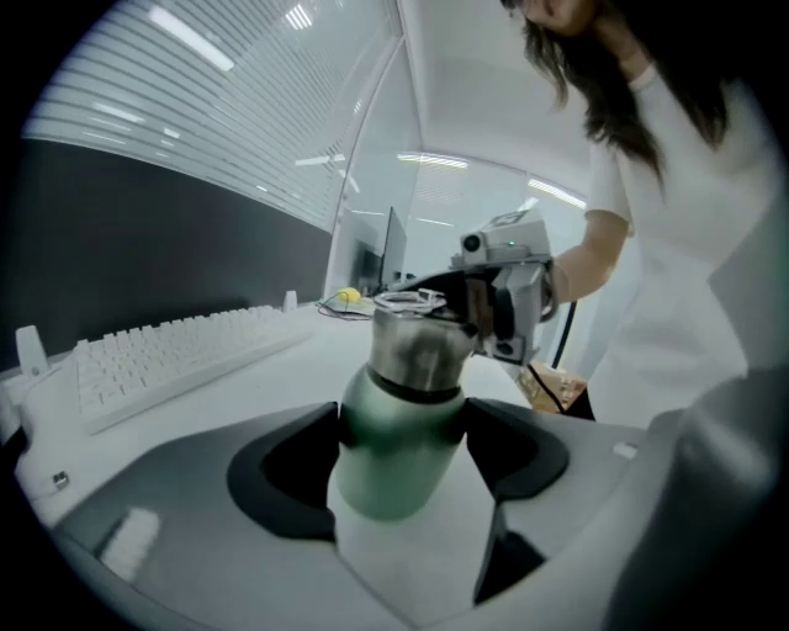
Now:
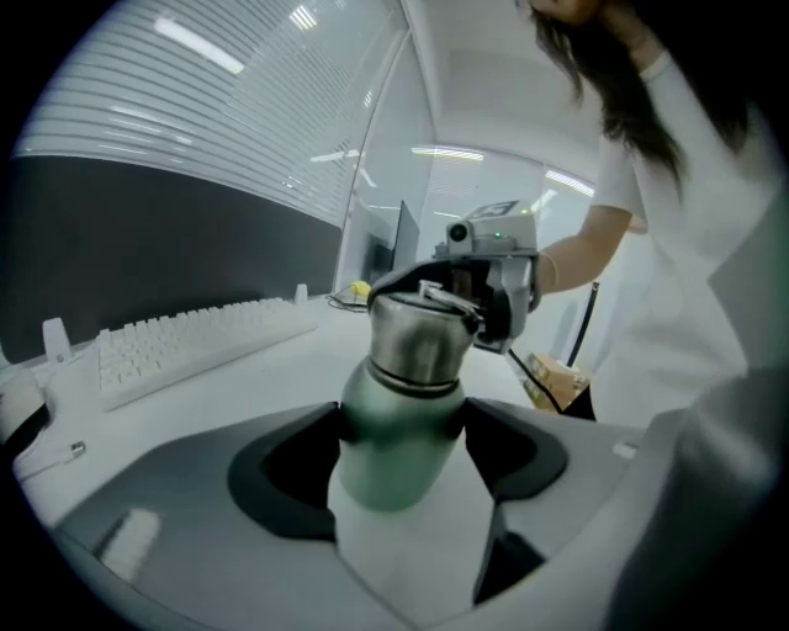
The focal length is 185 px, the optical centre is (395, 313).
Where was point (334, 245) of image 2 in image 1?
[324, 251]
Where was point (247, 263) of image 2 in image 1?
[234, 268]
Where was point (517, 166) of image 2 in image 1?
[500, 174]
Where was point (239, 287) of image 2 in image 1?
[226, 294]
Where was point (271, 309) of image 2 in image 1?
[262, 318]
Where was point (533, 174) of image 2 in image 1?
[516, 182]
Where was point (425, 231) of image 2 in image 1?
[412, 237]
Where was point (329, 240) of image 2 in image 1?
[318, 246]
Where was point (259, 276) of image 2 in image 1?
[247, 282]
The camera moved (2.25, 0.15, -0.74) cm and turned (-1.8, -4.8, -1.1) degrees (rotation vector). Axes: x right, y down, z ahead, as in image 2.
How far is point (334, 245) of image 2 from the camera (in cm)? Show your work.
In image 1: (324, 251)
Lens distortion: small
Without the rotation = (324, 251) rotated by (1.8, 4.8, 1.1) degrees = (342, 245)
Parallax in x = 342 - 334 = 8 px, too small to triangulate
Estimated depth ≈ 58.9 cm
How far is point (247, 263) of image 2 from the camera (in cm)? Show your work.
In image 1: (234, 268)
Lens distortion: too large to triangulate
Estimated depth ≈ 31.6 cm
